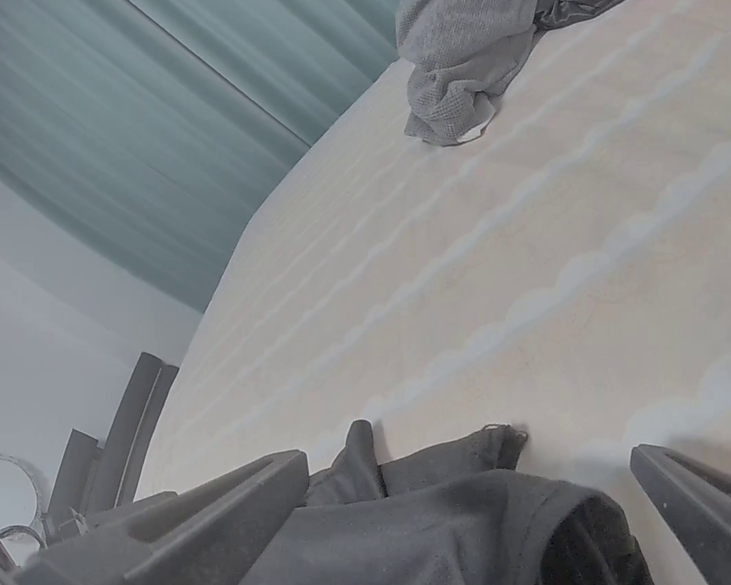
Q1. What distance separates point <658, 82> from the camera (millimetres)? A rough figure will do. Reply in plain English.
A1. Point <658, 82> sits about 142mm away.

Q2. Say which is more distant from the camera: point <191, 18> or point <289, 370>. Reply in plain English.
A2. That would be point <191, 18>.

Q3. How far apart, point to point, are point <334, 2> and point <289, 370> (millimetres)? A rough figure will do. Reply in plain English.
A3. Close to 1441mm.

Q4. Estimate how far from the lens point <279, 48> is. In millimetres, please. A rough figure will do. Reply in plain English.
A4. Maybe 1320mm.

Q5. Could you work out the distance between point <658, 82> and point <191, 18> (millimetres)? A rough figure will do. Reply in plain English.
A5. Close to 1757mm.

